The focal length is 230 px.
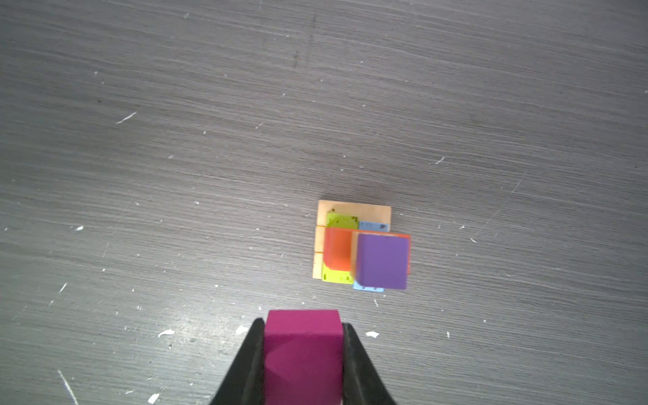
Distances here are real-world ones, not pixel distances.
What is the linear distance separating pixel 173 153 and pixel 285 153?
117 millimetres

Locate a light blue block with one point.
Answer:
(373, 226)

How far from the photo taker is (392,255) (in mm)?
138

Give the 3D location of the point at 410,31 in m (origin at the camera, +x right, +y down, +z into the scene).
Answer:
(0.109, -0.178, 0.250)

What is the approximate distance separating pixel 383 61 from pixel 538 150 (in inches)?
7.57

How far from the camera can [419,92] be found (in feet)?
0.81

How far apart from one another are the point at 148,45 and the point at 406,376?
0.43 m

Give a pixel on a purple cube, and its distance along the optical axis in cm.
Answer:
(382, 261), 13.7 cm

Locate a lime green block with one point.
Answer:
(340, 221)

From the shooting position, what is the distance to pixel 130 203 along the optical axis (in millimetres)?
235

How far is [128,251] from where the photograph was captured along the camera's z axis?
0.23 m

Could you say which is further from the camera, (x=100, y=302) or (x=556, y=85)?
(x=556, y=85)

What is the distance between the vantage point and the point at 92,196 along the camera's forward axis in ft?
0.77

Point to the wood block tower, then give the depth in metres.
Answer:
[361, 245], 0.141 metres

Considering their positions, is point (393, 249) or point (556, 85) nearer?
point (393, 249)

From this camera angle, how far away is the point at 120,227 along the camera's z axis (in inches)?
9.22

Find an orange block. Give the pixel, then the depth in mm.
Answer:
[336, 250], 166 mm

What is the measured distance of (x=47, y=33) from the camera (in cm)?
24.1

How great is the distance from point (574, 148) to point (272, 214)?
338mm

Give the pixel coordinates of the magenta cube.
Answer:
(303, 353)

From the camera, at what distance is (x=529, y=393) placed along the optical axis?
0.24m

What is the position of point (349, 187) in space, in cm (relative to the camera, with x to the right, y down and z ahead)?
(4.0, -1.5, 24.1)

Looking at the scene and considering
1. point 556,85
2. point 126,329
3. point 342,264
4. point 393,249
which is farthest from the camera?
point 556,85
